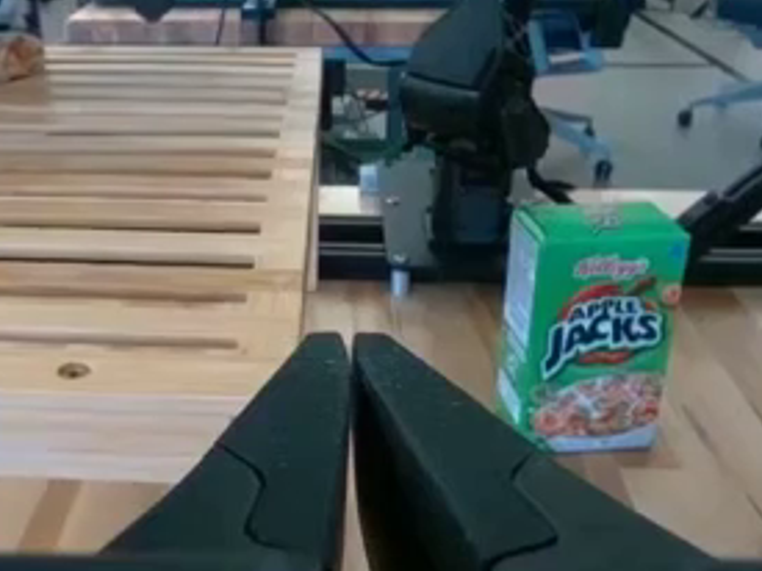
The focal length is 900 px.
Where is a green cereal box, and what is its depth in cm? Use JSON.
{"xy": [597, 256], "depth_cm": 42.2}
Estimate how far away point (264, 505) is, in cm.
6.4
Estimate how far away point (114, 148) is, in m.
0.393
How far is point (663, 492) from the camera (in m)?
0.434
